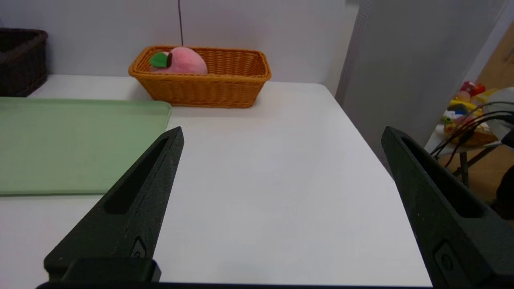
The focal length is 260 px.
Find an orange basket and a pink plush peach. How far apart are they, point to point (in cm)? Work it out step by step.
Orange basket: pixel (225, 90), depth ≈ 55.4 cm
Pink plush peach: pixel (178, 60), depth ≈ 51.9 cm
Gap across the image ≈ 10.3 cm
Depth gap = 55.4 − 51.9 = 3.5 cm
Total distance = √(gap across the image² + depth gap²) = √(10.3² + 3.5²) = 10.9 cm
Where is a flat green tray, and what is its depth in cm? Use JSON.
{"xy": [60, 141], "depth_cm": 44.7}
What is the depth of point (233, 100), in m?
0.581
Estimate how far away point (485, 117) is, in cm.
64.1
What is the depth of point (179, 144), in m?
0.111
